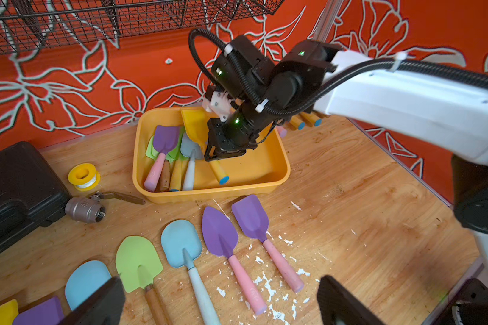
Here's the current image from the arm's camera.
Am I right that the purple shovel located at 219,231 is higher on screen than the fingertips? yes
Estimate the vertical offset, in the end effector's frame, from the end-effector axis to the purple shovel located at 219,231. down by 21.8 centimeters
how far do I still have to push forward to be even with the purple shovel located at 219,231 ~27.5 centimeters
